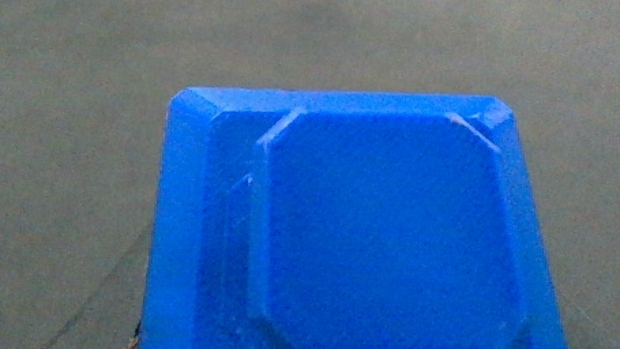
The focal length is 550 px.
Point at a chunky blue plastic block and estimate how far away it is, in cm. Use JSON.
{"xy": [348, 256], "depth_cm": 6.3}
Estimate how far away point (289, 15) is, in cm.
72.3
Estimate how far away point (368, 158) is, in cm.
6.7
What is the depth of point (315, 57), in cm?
62.5
